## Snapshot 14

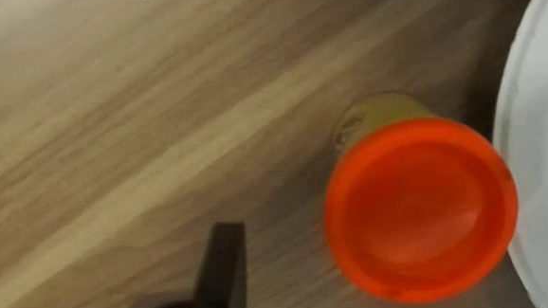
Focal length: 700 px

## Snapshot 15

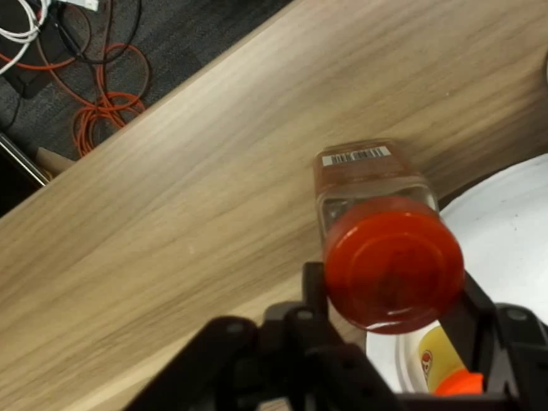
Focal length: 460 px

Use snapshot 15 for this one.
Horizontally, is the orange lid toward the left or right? right
